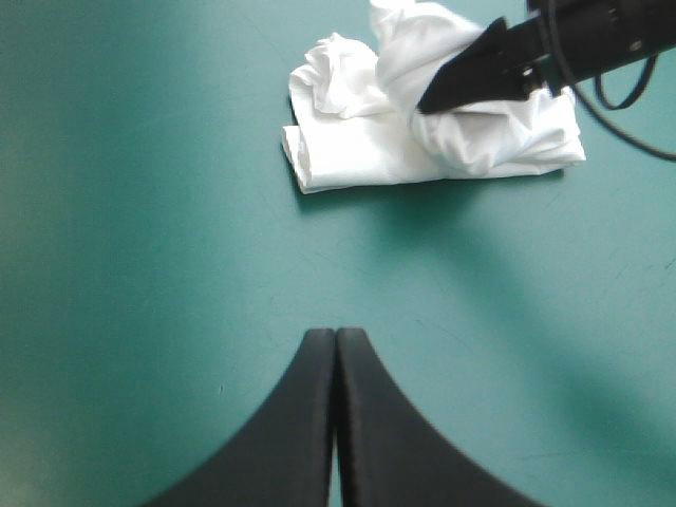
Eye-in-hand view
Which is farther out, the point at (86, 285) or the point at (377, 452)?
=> The point at (86, 285).
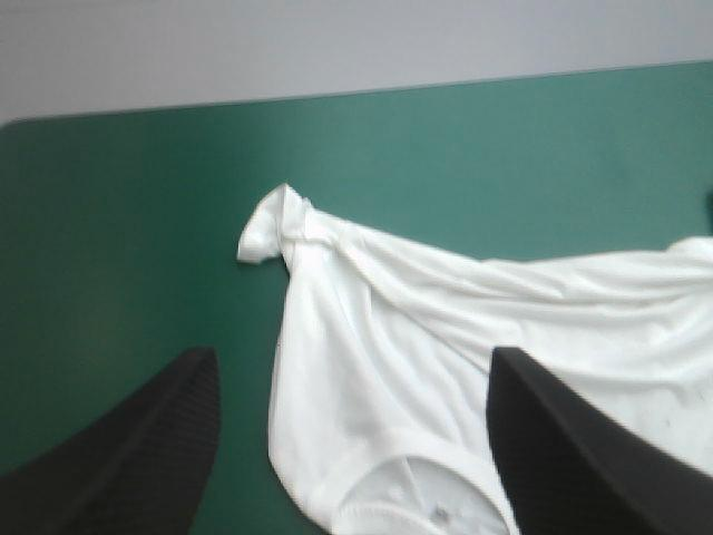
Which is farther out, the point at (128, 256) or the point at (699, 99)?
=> The point at (699, 99).
